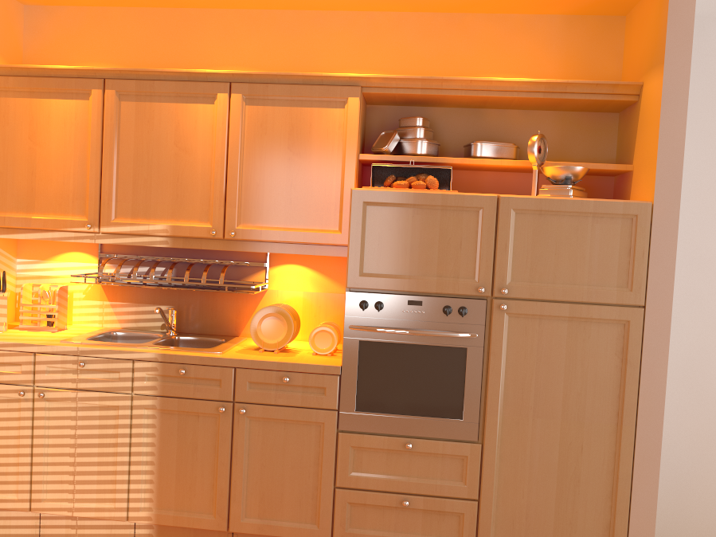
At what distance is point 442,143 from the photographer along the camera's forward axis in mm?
3459

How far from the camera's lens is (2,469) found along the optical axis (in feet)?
10.2

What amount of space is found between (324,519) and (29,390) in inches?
55.4

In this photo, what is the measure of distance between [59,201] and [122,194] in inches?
12.3

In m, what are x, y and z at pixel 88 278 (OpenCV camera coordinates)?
(-1.40, 0.05, 3.64)

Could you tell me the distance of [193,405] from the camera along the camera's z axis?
118 inches

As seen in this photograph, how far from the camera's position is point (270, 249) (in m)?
3.25

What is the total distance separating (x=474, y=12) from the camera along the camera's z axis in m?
3.41

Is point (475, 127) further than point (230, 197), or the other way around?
point (475, 127)

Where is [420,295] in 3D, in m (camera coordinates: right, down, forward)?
(0.25, 0.11, 2.90)

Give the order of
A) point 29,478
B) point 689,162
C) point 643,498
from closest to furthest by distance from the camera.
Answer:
point 643,498 → point 29,478 → point 689,162

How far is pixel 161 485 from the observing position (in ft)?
9.97

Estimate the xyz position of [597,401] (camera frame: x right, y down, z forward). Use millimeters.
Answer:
(965, 534, 2867)

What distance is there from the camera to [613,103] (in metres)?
3.16

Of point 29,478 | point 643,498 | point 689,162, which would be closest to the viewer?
point 643,498

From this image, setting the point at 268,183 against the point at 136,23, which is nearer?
the point at 268,183

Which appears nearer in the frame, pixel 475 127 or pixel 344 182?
pixel 344 182

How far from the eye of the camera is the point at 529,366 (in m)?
2.89

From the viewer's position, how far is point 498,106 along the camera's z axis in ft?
11.0

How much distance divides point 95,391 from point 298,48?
1.89m

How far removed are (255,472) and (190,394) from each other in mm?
432

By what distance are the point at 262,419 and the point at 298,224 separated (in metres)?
0.88

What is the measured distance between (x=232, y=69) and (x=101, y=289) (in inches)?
51.7
